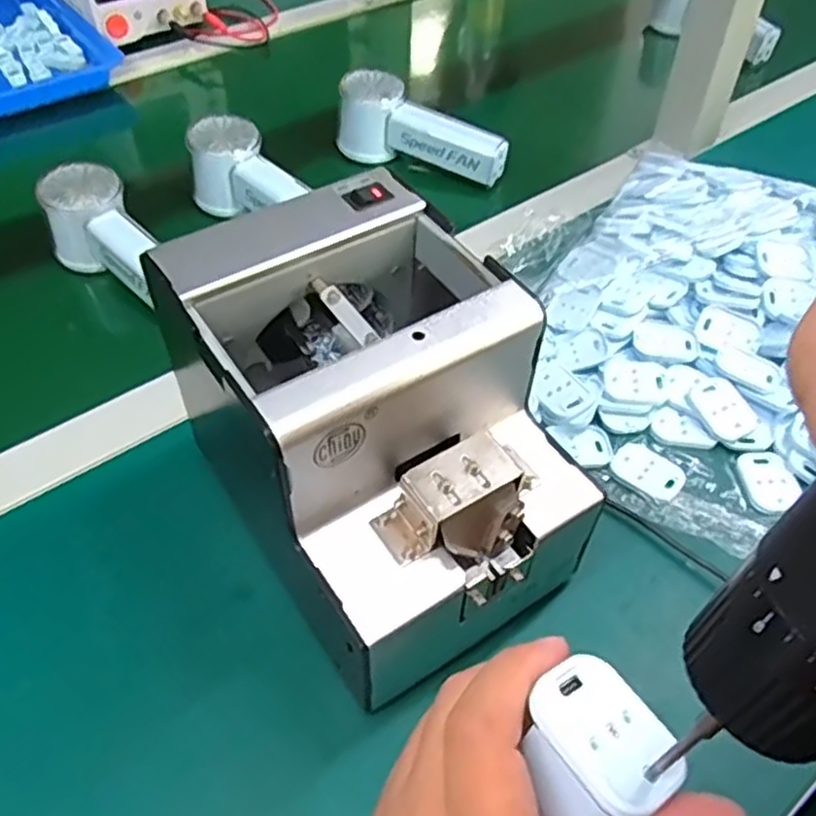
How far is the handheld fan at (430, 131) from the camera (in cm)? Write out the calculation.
Edges: (339, 111), (508, 143)
Physical size ~ 14.4 cm
Size in pixels = sqrt((508 - 339)**2 + (143 - 111)**2) = 172 px
Focal length ~ 740 px
Distance = focal length * physical size / size in pixels = 740 * 14.4 / 172 = 62.0 cm
